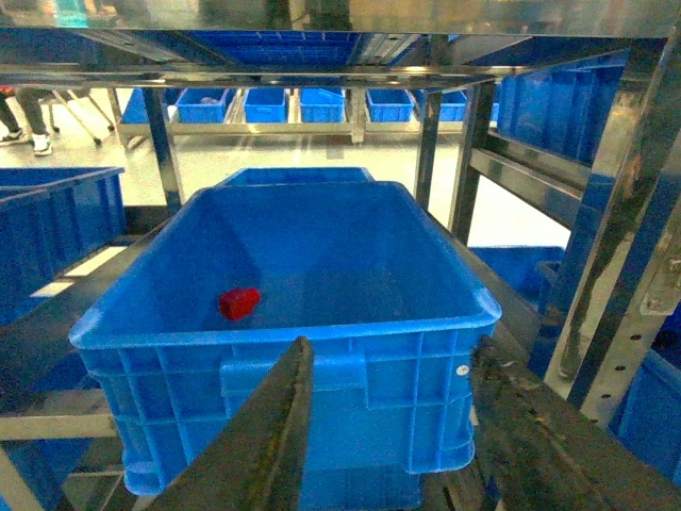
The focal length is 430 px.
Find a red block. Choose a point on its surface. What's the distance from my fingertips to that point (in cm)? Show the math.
Where the fingertips would meet: pixel (384, 363), depth ~ 10.1 cm
Red block: pixel (239, 303), depth ~ 62.0 cm
Ahead = object depth - fingertip depth = 62.0 - 10.1 = 51.9 cm
Right of the fingertips ~ -16.3 cm
Down from the fingertips ~ 3.1 cm
Total distance = sqrt(ahead**2 + right**2 + down**2) = sqrt(51.9**2 + (-16.3)**2 + 3.1**2) = 54.5 cm
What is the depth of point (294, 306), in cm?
66.2
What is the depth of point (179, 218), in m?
0.55
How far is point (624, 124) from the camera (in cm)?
34.8
